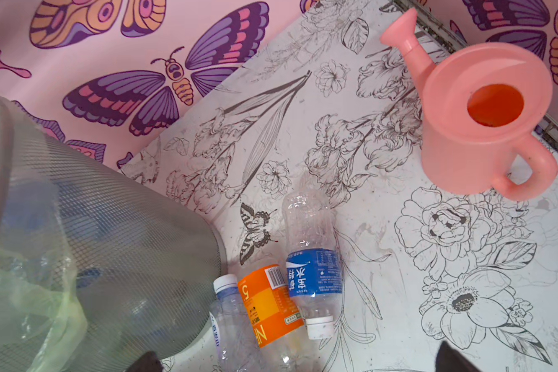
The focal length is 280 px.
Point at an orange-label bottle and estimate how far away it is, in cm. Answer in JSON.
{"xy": [276, 318], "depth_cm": 32.3}
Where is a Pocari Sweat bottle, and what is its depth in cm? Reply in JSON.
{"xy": [312, 262], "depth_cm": 31.8}
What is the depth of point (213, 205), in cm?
47.8
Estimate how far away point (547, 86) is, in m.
0.224
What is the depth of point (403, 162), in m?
0.375
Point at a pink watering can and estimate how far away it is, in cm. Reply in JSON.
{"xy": [485, 93], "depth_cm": 24.6}
